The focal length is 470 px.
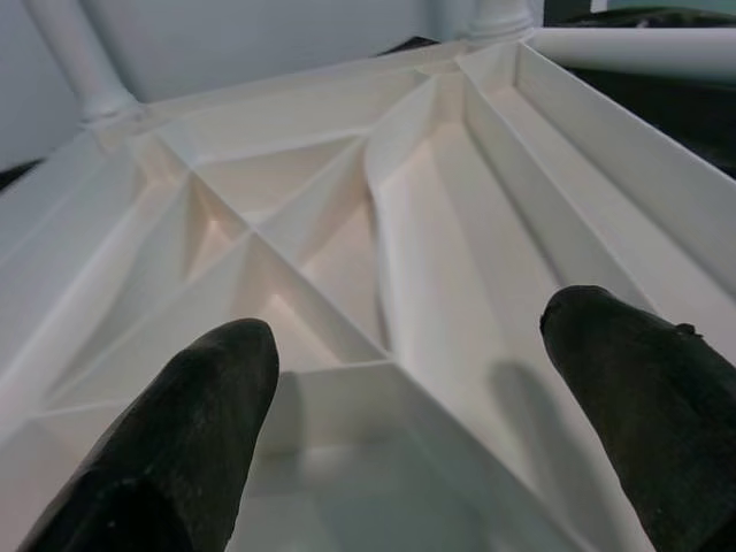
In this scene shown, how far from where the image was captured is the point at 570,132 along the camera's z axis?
0.238 m

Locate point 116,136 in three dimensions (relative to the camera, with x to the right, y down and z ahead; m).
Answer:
(-0.187, -0.103, 0.339)

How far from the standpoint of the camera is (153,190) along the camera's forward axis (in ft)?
0.980

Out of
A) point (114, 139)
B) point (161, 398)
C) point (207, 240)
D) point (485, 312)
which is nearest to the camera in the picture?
point (161, 398)

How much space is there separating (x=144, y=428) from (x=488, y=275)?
143 millimetres

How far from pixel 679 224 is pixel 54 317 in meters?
0.261

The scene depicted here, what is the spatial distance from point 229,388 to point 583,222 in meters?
0.139

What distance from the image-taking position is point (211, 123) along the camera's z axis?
1.053 ft

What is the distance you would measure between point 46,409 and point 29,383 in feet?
0.171

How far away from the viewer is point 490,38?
0.297 metres

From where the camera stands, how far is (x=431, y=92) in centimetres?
27.8

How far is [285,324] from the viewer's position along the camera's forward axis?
18.4 centimetres

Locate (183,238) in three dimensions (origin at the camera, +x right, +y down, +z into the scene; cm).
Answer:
(-9.5, -1.9, 23.3)

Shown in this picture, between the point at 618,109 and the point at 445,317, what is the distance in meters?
0.117

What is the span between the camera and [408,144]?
26.7 centimetres

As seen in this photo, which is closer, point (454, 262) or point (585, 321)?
point (585, 321)

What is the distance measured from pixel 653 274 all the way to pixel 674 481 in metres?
0.106

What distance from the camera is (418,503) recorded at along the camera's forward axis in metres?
0.123

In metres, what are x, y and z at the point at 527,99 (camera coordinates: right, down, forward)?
(0.097, -0.111, 0.290)

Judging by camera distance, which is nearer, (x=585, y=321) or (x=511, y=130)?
(x=585, y=321)

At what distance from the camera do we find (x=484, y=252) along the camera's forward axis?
0.193 meters

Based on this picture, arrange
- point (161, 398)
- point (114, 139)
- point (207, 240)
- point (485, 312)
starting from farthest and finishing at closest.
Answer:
point (114, 139) > point (207, 240) > point (485, 312) > point (161, 398)

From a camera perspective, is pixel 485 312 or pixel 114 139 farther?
pixel 114 139
